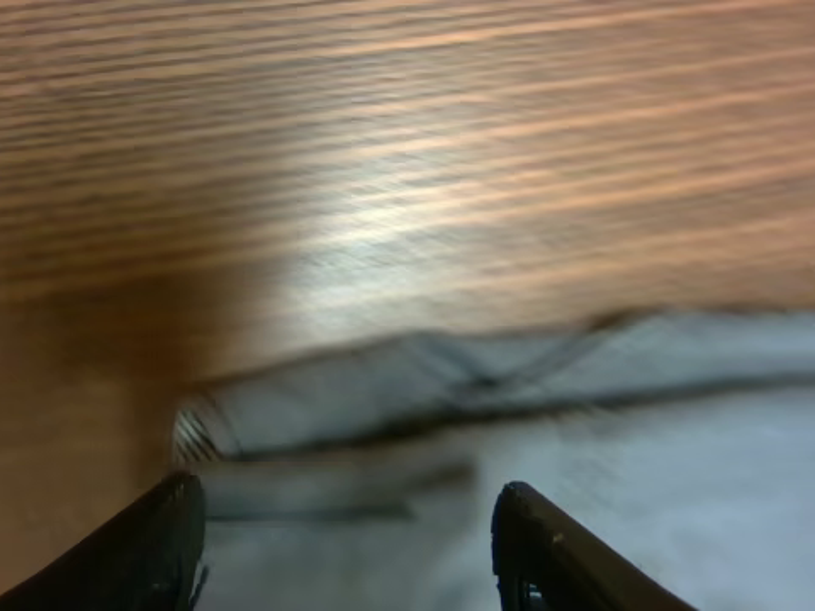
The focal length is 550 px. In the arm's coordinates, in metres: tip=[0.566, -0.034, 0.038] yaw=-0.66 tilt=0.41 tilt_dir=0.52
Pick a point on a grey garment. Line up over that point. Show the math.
Grey garment: pixel (696, 425)
Going straight down, the gripper lands at: (322, 433)
Offset right in the image ≈ 0.104 m
Offset up in the image ≈ -0.002 m
Image right, in the arm's axes = (cos(yaw), sin(yaw)) = (cos(-0.66), sin(-0.66)) = (0.790, -0.613)
Image up, in the arm's axes = (-sin(yaw), cos(yaw)) = (0.613, 0.790)
Move = offset right * image right + offset up * image up = 0.104 * (0.790, -0.613) + (-0.002) * (0.613, 0.790) = (0.081, -0.065) m
New position = tip + move = (0.566, -0.034) + (0.081, -0.065) = (0.647, -0.099) m
Length of the move = sqrt(0.081^2 + (-0.065)^2) = 0.104 m
Lined up to begin with (within 0.02 m)? 0.104 >= 0.02, so no
